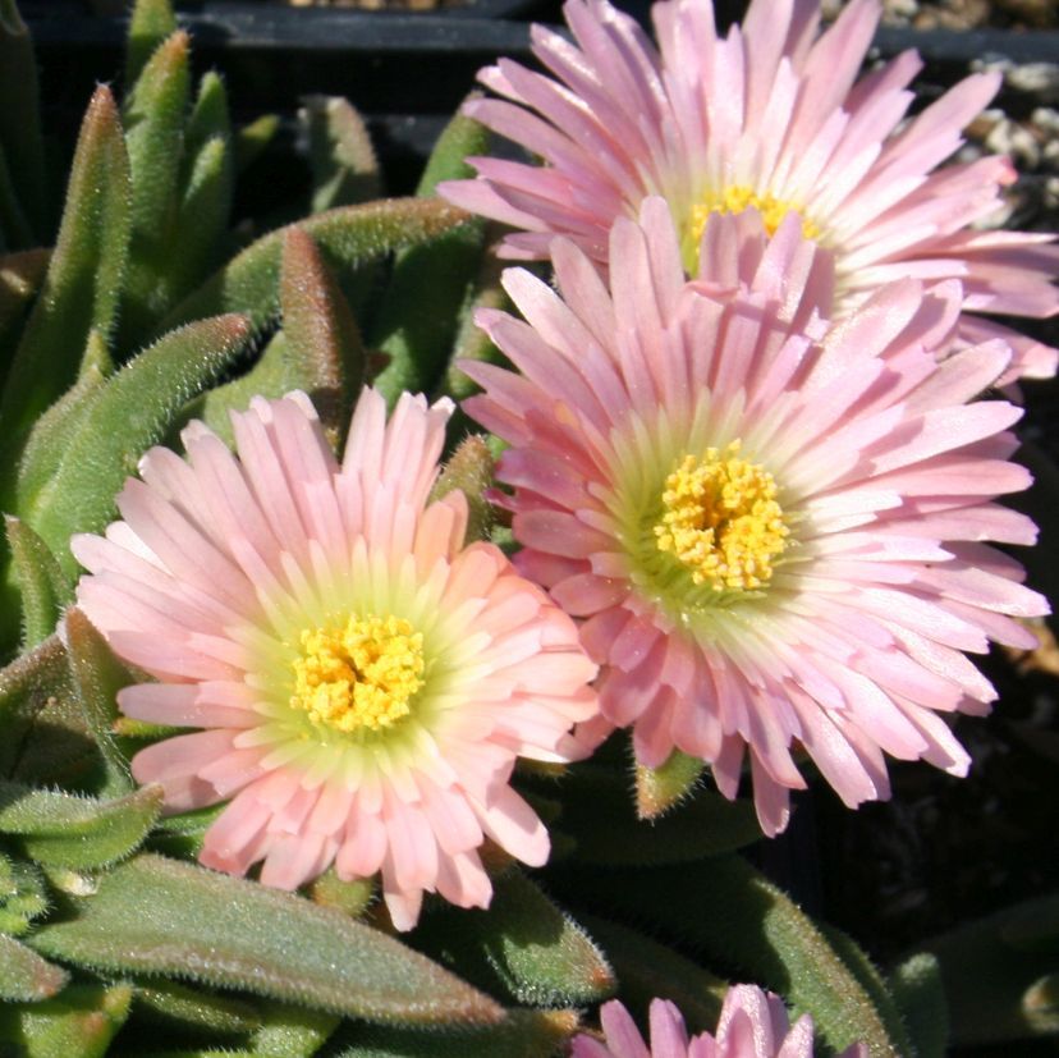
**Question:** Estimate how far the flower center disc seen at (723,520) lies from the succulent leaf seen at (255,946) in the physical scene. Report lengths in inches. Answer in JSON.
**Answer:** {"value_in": 1.8}

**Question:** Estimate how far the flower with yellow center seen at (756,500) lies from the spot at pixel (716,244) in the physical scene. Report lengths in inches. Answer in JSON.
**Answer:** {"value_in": 0.8}

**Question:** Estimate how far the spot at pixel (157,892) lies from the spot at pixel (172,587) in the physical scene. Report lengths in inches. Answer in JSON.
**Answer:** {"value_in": 0.8}

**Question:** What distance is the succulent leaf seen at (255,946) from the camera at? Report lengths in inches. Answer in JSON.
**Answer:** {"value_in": 5.0}

